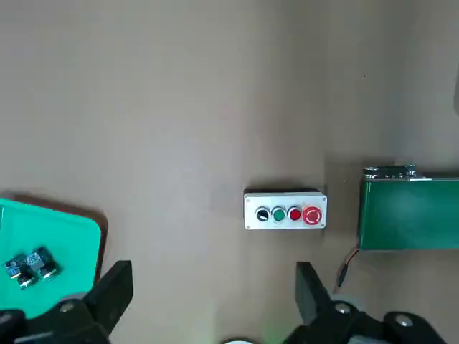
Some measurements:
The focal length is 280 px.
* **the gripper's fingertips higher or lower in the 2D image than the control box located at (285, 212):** lower
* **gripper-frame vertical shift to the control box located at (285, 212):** 77 millimetres down
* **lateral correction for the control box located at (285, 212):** 113 millimetres to the right
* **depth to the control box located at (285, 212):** 571 millimetres
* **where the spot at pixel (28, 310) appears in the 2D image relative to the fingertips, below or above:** below
